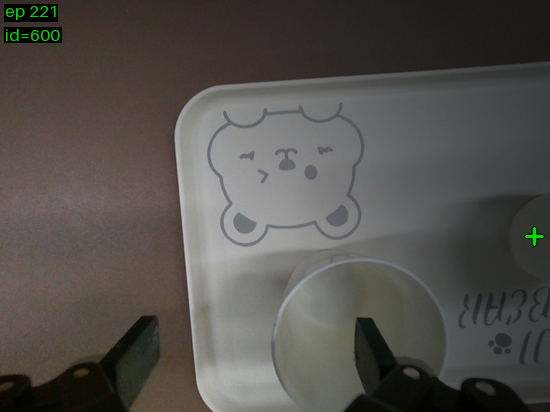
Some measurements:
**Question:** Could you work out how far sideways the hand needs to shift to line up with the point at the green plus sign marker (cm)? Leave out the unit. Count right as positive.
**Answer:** 16.3

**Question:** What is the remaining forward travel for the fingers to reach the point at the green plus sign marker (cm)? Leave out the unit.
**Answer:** 3.6

